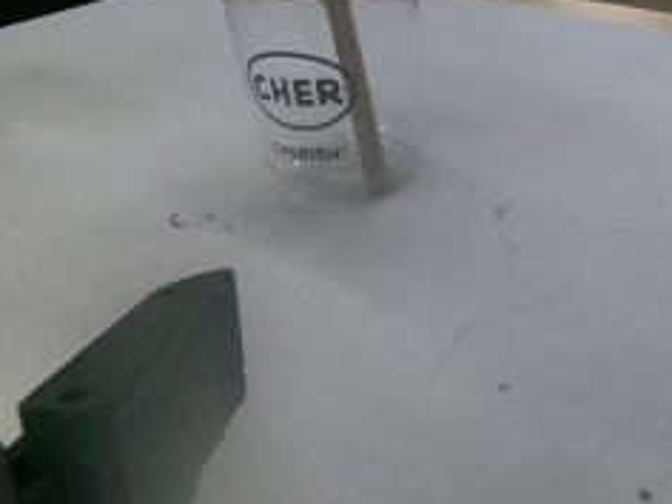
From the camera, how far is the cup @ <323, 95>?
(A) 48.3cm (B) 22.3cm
(B) 22.3cm
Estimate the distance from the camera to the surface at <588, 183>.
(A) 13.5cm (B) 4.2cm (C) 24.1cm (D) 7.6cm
(C) 24.1cm
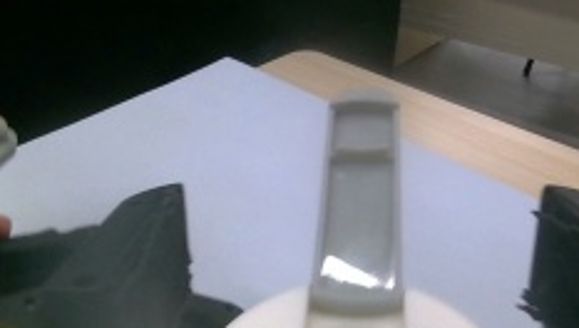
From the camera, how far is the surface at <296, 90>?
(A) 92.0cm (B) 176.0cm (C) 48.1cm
(C) 48.1cm
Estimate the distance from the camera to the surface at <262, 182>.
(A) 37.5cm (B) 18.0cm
(A) 37.5cm
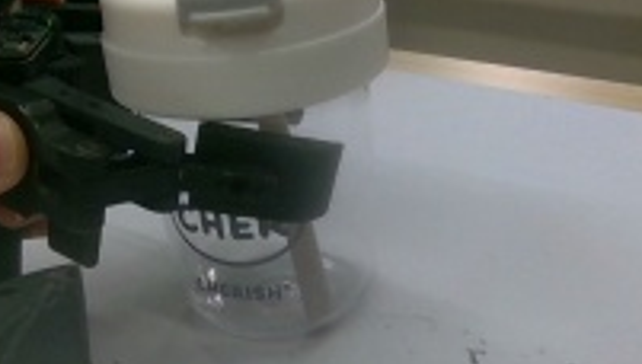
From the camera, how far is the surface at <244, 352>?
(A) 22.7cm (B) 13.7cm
(A) 22.7cm
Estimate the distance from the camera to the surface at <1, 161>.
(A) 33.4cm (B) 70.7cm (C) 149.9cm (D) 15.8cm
(D) 15.8cm
